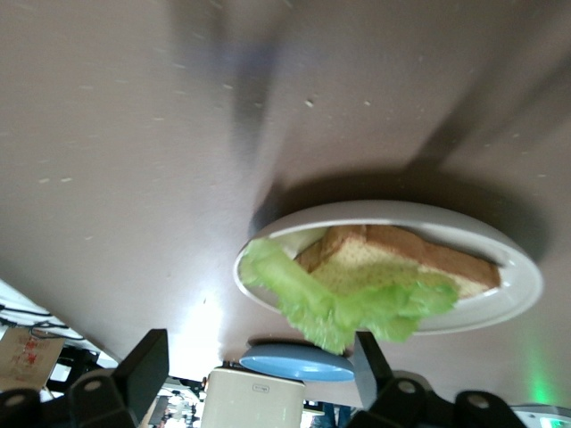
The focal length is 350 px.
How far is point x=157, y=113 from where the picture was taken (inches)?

Estimated at 6in.

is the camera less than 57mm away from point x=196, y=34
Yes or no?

No.

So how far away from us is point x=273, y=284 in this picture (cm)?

Estimated at 23cm.

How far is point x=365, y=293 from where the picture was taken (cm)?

Close to 24cm.

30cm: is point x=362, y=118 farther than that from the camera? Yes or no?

No.

